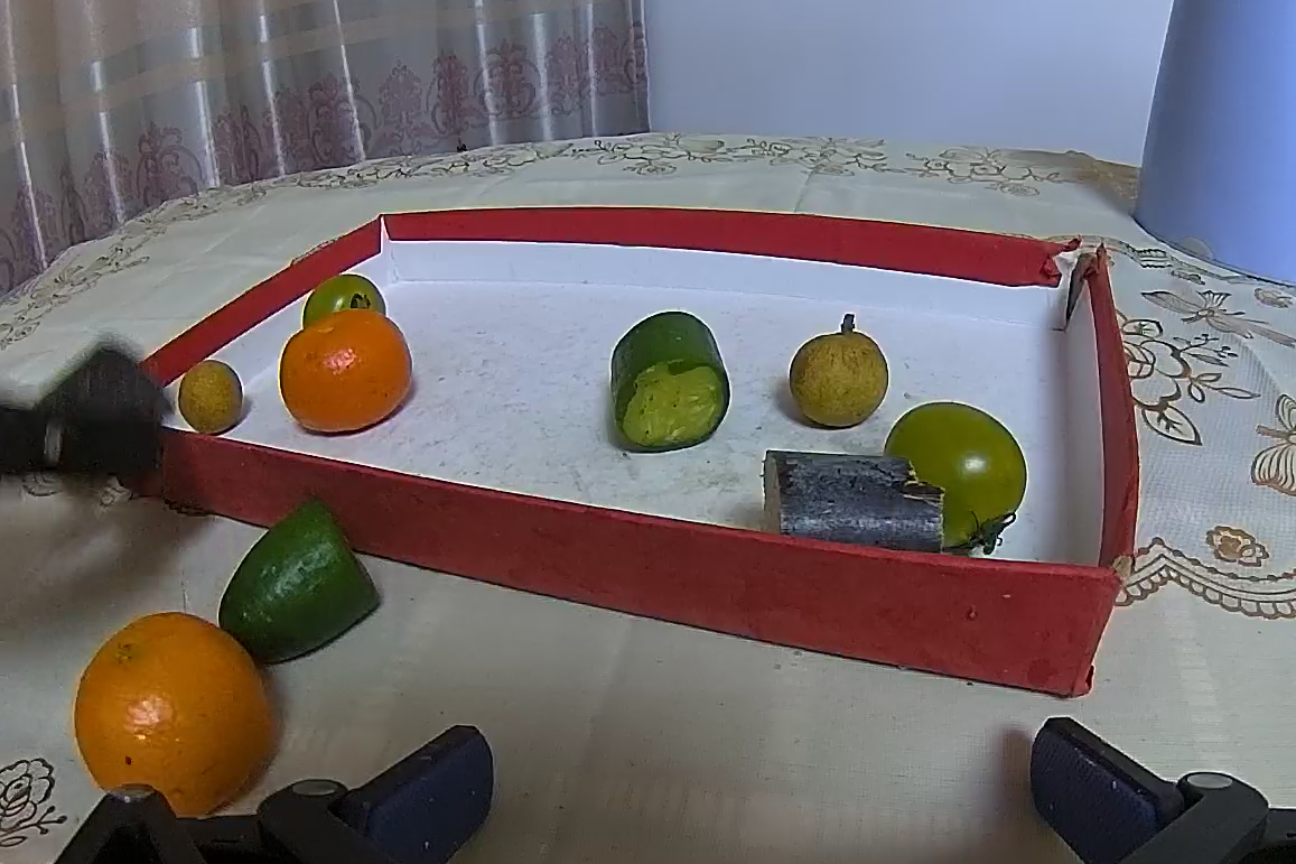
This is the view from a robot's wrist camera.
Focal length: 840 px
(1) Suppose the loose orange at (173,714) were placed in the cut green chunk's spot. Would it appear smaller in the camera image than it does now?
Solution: yes
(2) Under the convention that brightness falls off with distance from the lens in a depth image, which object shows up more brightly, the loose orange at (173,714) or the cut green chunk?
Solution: the loose orange
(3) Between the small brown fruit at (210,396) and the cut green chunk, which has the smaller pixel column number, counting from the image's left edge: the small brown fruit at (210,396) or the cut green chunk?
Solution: the small brown fruit
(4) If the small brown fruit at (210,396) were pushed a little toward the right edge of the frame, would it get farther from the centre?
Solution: no
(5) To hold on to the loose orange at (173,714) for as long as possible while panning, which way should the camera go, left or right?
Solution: left
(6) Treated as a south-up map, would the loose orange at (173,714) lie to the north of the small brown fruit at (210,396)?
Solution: yes
